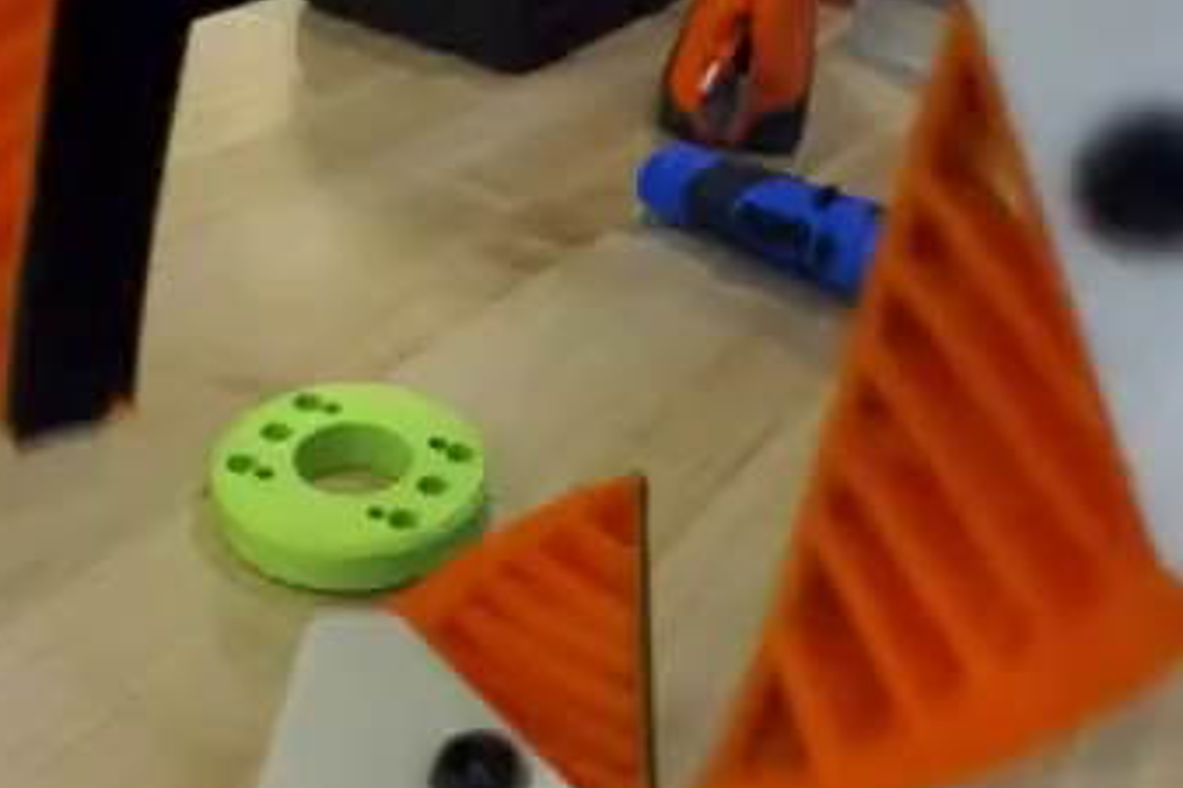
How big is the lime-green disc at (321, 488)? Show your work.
Actual size: about 8.4 cm
Edges: (211, 488), (484, 488)
Size in pixels = 484 - 211 = 273 px
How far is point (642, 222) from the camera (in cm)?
61.9
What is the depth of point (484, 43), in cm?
73.8
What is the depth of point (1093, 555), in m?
0.12
